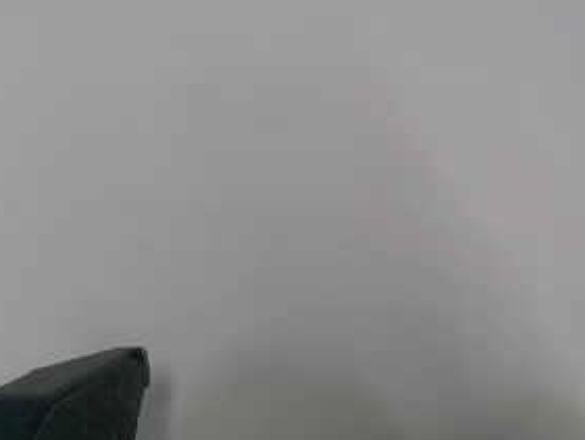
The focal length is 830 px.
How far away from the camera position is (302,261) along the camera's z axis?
0.433 feet

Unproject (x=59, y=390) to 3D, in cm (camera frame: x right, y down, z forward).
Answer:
(-2.1, 1.6, 7.6)

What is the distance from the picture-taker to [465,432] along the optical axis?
0.106 meters

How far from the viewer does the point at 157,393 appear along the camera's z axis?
11.1 centimetres

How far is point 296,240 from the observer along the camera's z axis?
0.446 feet

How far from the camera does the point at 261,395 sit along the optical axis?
0.111 meters

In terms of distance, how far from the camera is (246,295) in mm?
126

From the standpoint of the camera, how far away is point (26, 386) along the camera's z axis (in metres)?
0.077

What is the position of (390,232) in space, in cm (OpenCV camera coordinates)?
(1.6, 0.2, 13.8)

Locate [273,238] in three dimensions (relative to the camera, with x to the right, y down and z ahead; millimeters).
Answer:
(-3, 3, 136)

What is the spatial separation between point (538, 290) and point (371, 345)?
29 mm

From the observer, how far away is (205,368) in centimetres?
11.4

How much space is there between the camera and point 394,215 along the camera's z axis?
14.1 cm
